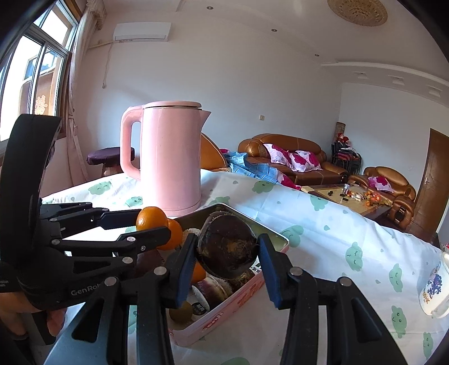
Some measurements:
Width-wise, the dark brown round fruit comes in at 39 millimeters.
